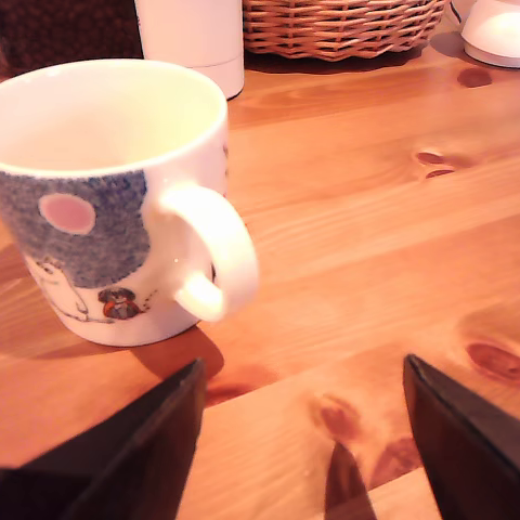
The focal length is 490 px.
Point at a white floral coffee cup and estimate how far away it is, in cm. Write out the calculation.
Pixel: (98, 156)
Endpoints: (81, 62), (135, 345)
Apparent span = √((135 - 81)² + (345 - 62)²) = 288 px
True span ≈ 10.2 cm
Distance from the camera = focal length × true span / apparent span = 490 × 10.2 / 288 = 17.4 cm
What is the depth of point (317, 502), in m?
0.14
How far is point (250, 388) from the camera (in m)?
0.17
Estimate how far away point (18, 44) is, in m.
0.34
